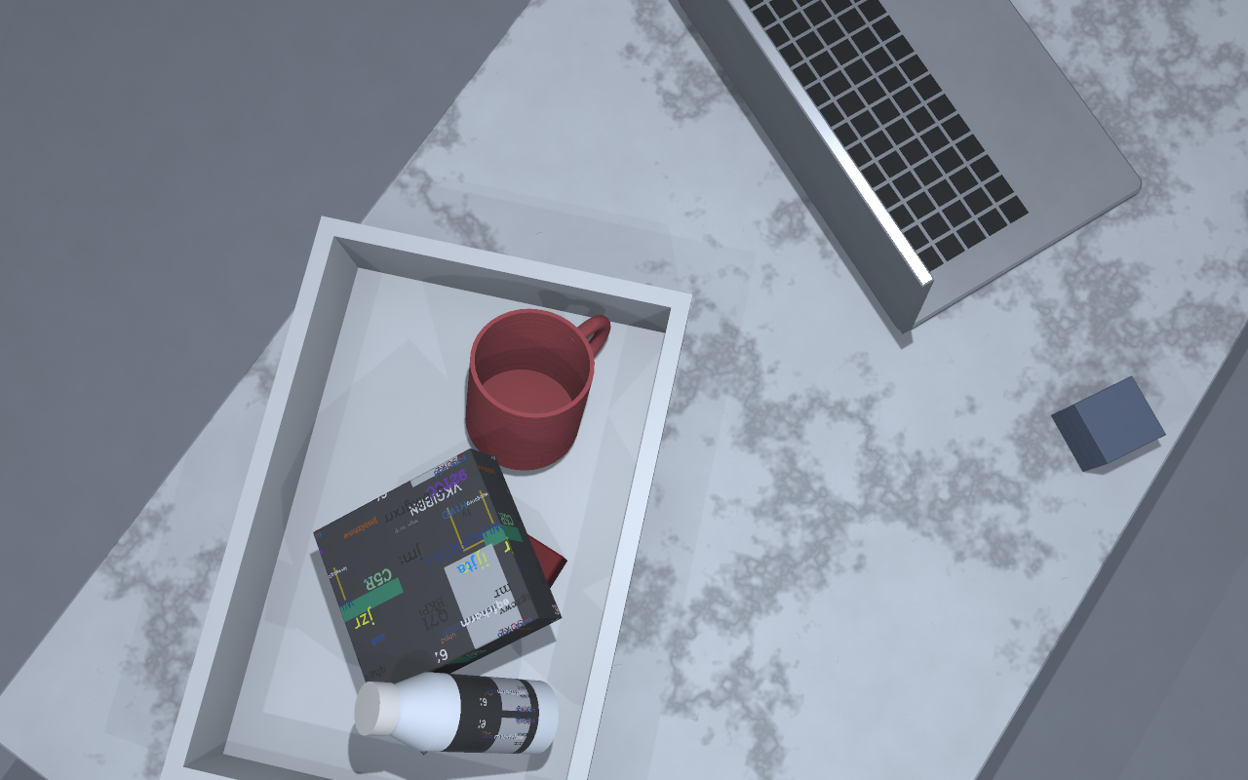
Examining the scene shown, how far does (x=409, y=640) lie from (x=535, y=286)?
25.4cm

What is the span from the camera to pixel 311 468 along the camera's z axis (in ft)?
2.71

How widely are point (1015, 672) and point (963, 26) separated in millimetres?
483

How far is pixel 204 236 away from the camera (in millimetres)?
1728

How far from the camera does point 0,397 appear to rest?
1.68m

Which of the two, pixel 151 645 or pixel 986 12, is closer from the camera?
pixel 151 645

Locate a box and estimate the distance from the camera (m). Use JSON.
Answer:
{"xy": [436, 572], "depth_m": 0.701}

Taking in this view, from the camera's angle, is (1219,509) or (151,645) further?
(1219,509)

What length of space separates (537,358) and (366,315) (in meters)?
0.14

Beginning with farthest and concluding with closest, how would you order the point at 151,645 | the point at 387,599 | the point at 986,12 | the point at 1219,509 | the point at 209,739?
the point at 1219,509 → the point at 986,12 → the point at 151,645 → the point at 209,739 → the point at 387,599

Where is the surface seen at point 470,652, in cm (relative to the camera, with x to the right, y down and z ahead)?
(-9.2, 15.8, 68.8)

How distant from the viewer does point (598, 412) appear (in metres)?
0.83

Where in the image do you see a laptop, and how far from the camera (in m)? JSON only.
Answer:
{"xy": [920, 135], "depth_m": 0.864}

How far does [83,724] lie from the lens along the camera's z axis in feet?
2.60

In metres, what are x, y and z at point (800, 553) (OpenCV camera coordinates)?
(0.126, 0.116, 0.815)

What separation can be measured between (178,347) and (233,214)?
21.8cm

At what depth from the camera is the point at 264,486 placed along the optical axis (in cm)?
75.4

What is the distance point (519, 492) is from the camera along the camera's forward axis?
821mm

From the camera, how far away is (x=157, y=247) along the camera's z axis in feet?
5.66
